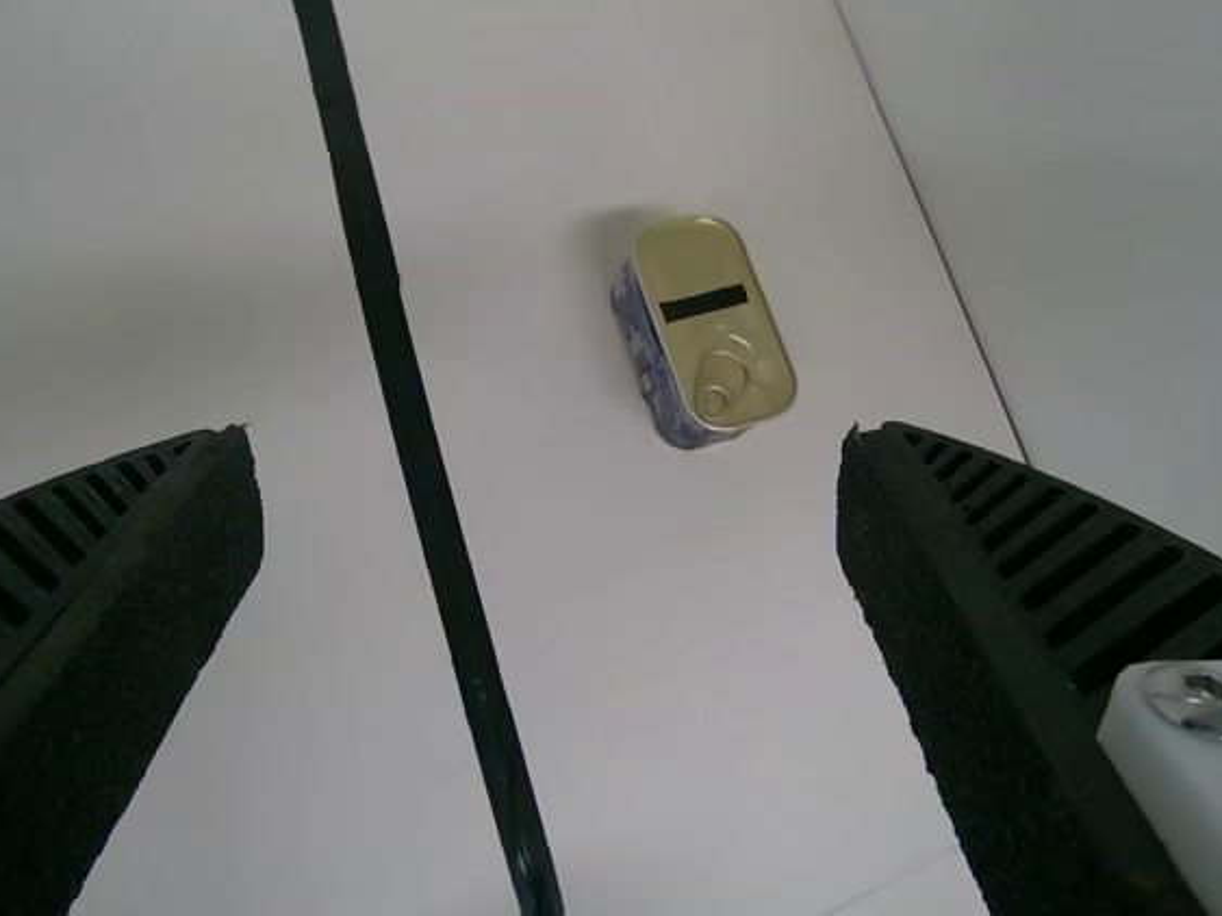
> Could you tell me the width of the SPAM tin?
6.5 cm
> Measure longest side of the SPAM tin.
10.2 cm
